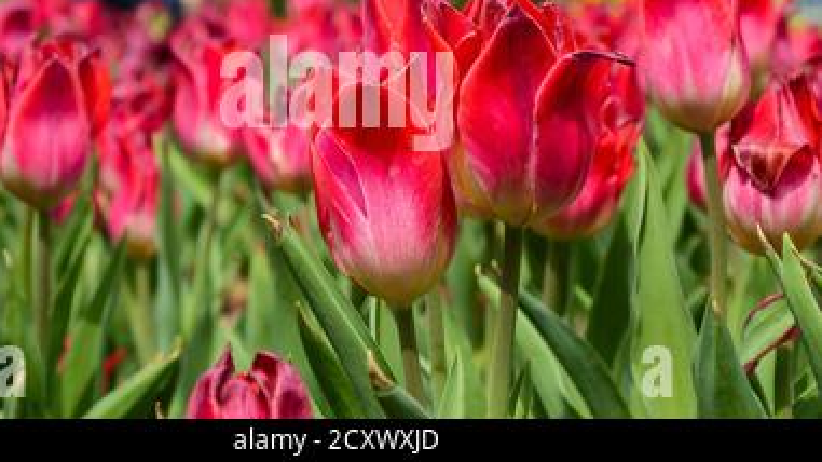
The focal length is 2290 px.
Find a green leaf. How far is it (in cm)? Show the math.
Position in the image: (661, 309)
Edges: (641, 145), (669, 415)
Span in pixels = sqrt((669 - 641)^2 + (415 - 145)^2) = 271 px
True span ≈ 9.3 cm
Depth = focal length * true span / span in pixels = 2290 * 9.3 / 271 = 78.6 cm
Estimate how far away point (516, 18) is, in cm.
66.9
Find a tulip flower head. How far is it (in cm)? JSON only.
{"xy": [695, 35], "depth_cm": 78.2}
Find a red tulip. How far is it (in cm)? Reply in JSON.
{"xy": [523, 109], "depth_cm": 67.4}
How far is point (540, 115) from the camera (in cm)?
67.3
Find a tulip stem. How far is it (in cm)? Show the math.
Position in the image: (505, 327)
Edges: (497, 417), (514, 227)
Span in pixels = sqrt((514 - 497)^2 + (417 - 227)^2) = 191 px
True span ≈ 5.7 cm
Depth = focal length * true span / span in pixels = 2290 * 5.7 / 191 = 68.3 cm
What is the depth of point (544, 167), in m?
0.678
